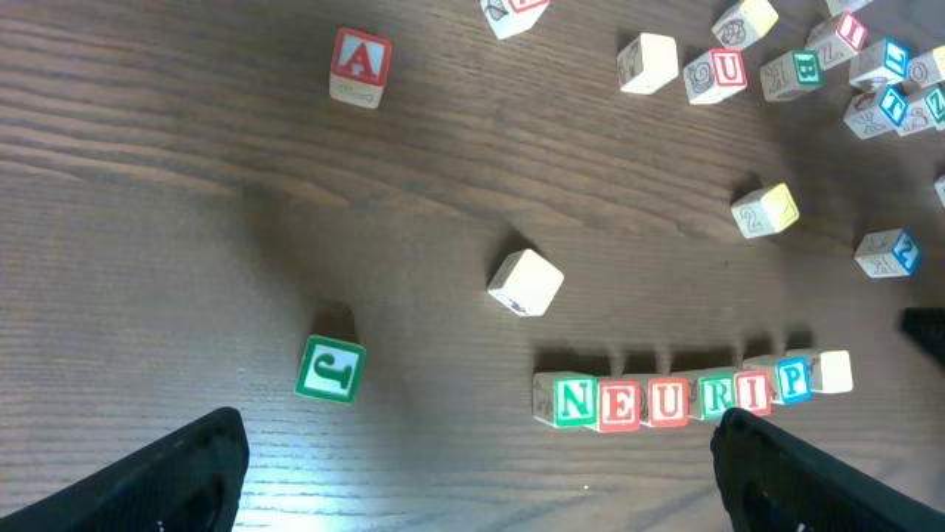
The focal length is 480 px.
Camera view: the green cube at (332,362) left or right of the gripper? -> It's left for the green cube at (332,362).
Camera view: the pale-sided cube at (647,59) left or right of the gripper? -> It's right for the pale-sided cube at (647,59).
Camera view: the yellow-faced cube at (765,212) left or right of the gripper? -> It's right for the yellow-faced cube at (765,212).
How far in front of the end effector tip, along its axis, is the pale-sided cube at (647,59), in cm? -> Something like 29.3 centimeters.
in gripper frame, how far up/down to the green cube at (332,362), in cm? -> In gripper coordinates, the vertical correction needed to align with the green cube at (332,362) is 8.2 centimeters down.
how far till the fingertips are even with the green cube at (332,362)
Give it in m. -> 0.130 meters along the approach axis.
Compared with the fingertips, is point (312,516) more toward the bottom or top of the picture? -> Point (312,516) is closer to the bottom edge than the fingertips.
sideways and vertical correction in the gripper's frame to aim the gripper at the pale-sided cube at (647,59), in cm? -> Shift 12.0 centimeters to the right and 5.5 centimeters up.
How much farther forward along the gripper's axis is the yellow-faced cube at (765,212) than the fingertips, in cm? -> Close to 26.8 centimeters.
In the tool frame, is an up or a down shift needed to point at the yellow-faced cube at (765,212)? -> Move the gripper down.
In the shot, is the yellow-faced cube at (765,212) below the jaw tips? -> No.
